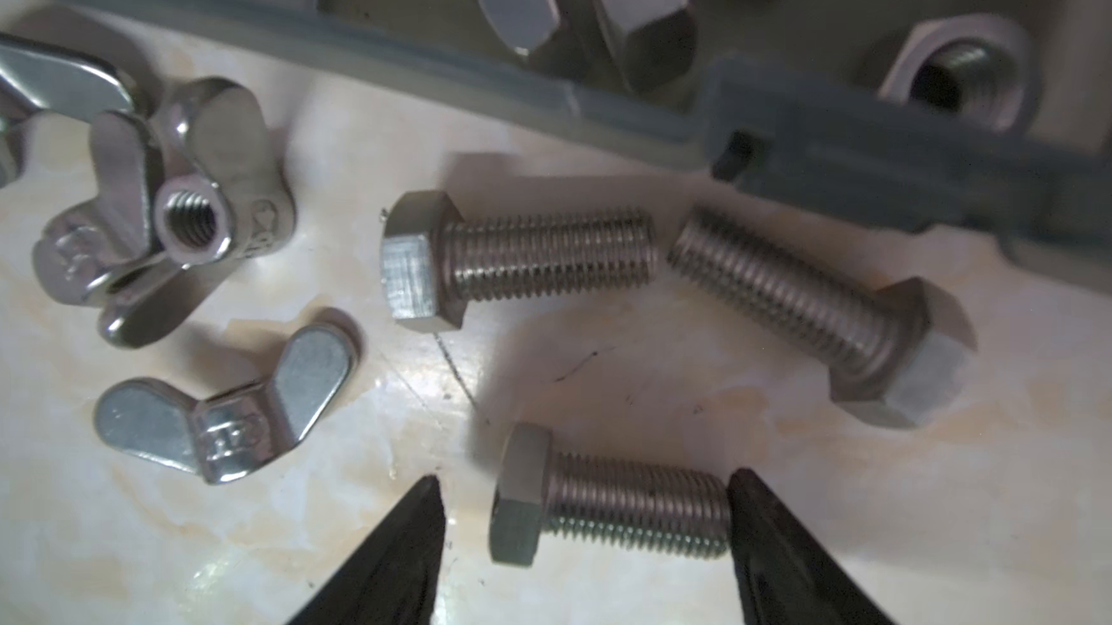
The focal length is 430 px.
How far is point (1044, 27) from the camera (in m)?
0.079
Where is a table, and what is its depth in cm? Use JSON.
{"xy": [984, 517], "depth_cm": 9.7}
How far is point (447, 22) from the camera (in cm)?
8.9
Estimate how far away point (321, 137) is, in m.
0.097
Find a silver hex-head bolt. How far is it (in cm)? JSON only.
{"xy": [606, 507], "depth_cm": 9.0}
